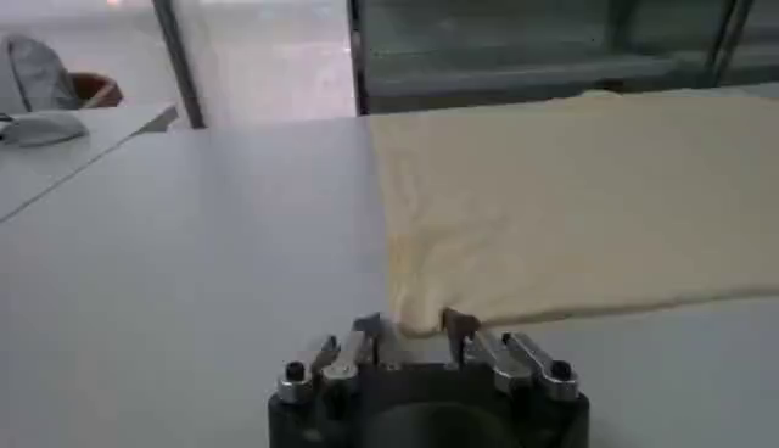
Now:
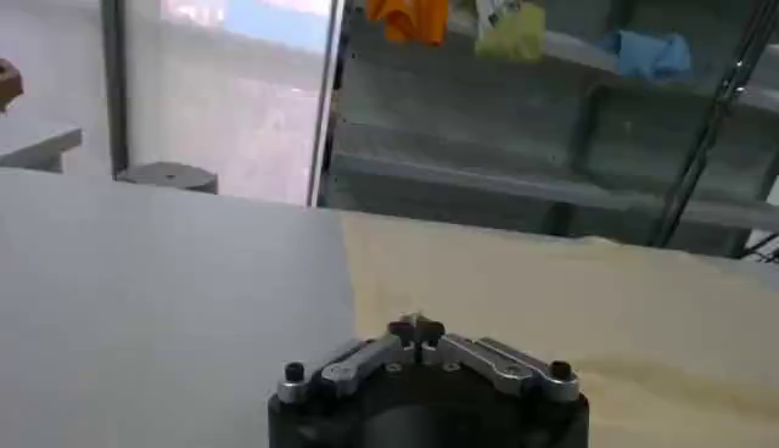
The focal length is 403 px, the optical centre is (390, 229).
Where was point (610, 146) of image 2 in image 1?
[655, 10]
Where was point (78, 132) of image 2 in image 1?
[173, 107]
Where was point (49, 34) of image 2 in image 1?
[124, 46]
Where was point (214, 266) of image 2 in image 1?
[281, 160]
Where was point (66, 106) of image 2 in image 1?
[151, 104]
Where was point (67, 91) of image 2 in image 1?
[149, 91]
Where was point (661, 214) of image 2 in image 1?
[707, 67]
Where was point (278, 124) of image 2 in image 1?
[320, 75]
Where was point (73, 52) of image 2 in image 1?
[145, 56]
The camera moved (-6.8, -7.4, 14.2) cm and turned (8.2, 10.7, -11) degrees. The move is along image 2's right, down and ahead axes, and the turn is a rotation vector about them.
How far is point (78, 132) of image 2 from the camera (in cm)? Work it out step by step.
In image 1: (173, 107)
Lens distortion: small
Corrected for the turn = (173, 107) rotated by (-8.2, -10.7, 11) degrees = (102, 108)
Shift in x = 102 − 78 = 24 px
Pixels from centre = 102 − 390 = -288 px
Depth = (focal length × move right − pixels from centre × move ahead) ÷ shift = (403 × (-6.8) − (-288) × 14.2) ÷ 24 = (-2740.4 − (-4089.6)) ÷ 24 = 1349.2 ÷ 24 = 56.2 cm
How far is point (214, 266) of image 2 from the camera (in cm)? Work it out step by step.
In image 1: (281, 160)
Lens distortion: small
Corrected for the turn = (281, 160) rotated by (-8.2, -10.7, 11) degrees = (209, 188)
Shift in y = 188 − 266 = -78 px
Pixels from centre = 188 − 229 = -41 px
Depth = (focal length × move down − pixels from centre × move ahead) ÷ shift = (403 × (-7.4) − (-41) × 14.2) ÷ (-78) = (-2982.2 − (-582.2)) ÷ (-78) = -2400 ÷ (-78) = 30.8 cm
